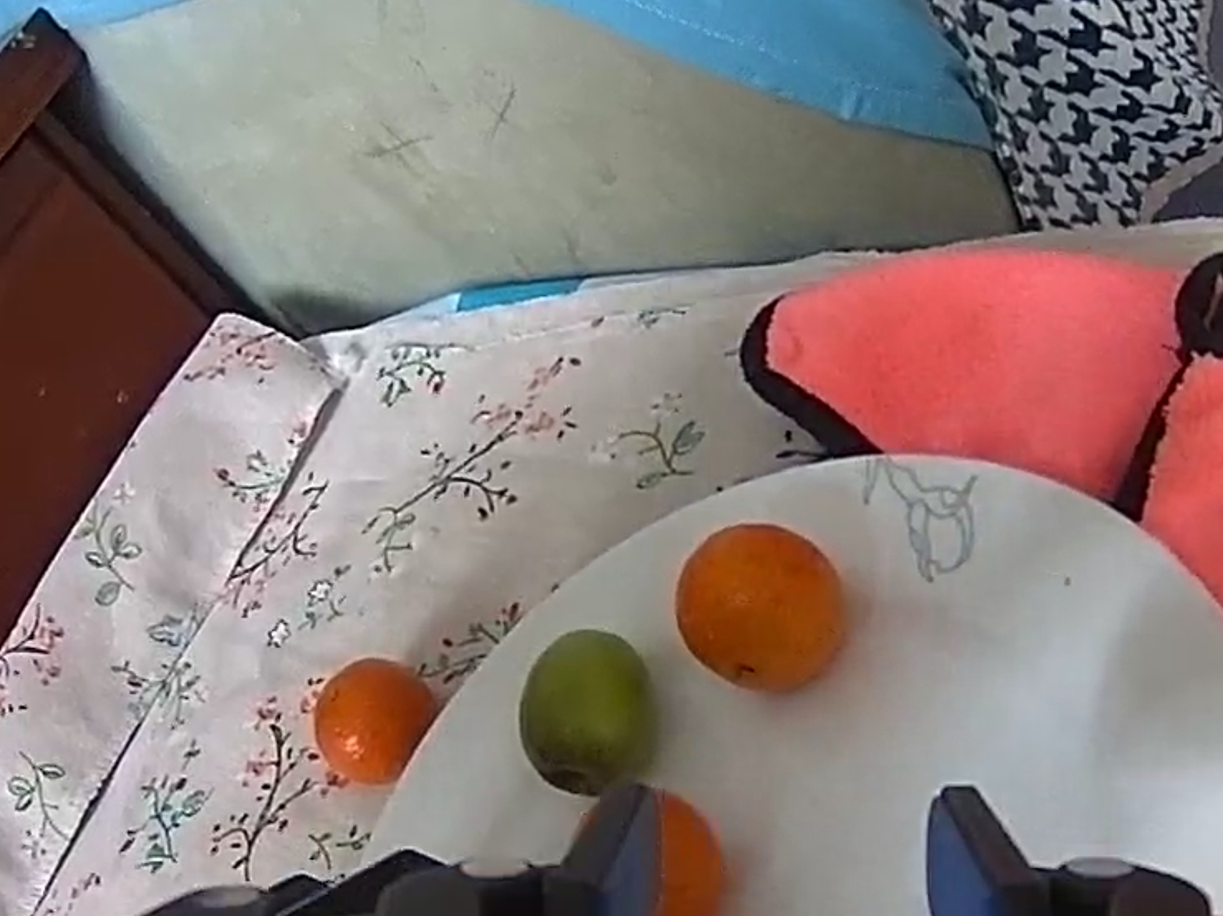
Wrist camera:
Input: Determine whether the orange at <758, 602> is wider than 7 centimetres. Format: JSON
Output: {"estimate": false}
